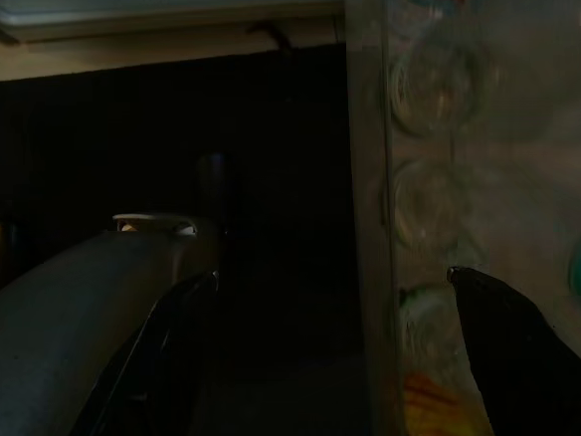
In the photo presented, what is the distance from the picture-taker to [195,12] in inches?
20.17

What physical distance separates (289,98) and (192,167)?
185mm

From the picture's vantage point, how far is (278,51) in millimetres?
608

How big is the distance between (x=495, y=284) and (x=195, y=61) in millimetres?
599

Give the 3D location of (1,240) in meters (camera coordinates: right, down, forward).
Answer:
(-0.433, 0.033, 0.612)

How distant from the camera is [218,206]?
63.3 centimetres

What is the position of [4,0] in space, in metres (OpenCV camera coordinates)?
(-0.301, -0.229, 0.427)

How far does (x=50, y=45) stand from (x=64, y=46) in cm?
1.9

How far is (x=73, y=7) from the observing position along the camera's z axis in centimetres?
45.5

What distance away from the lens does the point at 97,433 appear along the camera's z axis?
63mm

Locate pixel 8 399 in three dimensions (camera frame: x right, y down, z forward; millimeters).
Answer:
(-76, 49, 111)

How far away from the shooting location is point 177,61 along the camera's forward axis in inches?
23.60

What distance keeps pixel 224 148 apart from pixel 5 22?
0.30 meters

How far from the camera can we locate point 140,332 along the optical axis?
0.257 ft

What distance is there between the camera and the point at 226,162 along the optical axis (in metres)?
0.63

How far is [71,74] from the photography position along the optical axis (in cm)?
59.0

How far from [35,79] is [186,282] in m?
0.64
